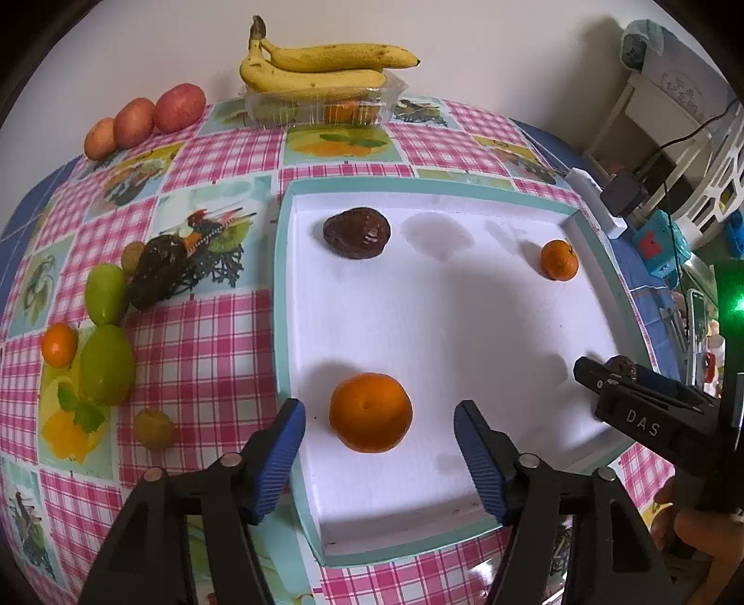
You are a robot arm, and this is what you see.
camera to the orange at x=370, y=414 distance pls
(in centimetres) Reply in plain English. I'd estimate 11.4 cm.
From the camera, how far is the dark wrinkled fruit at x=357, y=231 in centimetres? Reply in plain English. That's 16.0 cm.
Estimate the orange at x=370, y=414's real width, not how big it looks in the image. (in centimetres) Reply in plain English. That'd be about 3.6 cm.
